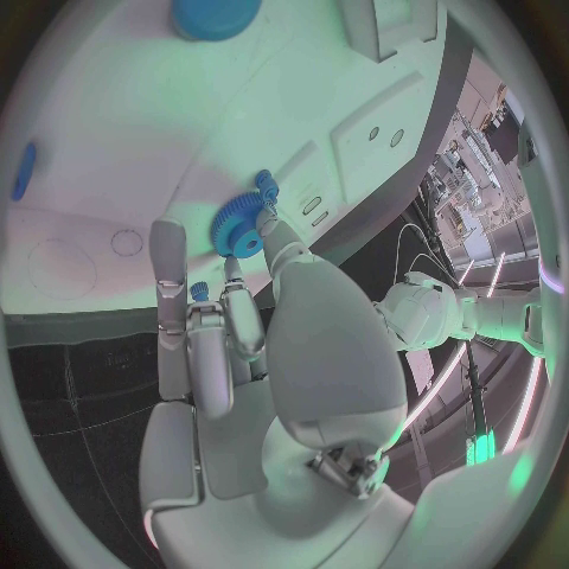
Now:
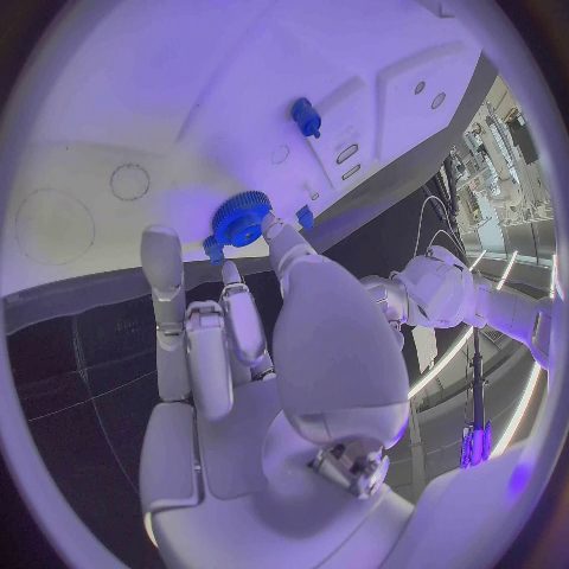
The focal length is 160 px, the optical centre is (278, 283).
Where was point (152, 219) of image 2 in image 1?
[145, 270]
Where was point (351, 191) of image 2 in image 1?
[325, 234]
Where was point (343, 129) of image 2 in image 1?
[303, 187]
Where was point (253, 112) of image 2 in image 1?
[223, 187]
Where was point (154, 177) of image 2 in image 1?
[147, 238]
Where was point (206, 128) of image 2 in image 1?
[187, 202]
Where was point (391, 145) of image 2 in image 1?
[356, 189]
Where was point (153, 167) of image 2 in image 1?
[146, 231]
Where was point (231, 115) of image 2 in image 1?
[206, 191]
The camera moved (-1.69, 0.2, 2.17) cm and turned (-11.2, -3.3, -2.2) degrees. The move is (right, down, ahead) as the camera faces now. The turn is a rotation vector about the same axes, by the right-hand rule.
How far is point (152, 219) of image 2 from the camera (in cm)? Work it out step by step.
Match in image 1: (145, 270)
Lens distortion: too large to triangulate
Depth ≈ 9.5 cm
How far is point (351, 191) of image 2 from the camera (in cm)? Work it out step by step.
Match in image 1: (325, 234)
Lens distortion: too large to triangulate
Depth ≈ 23.1 cm
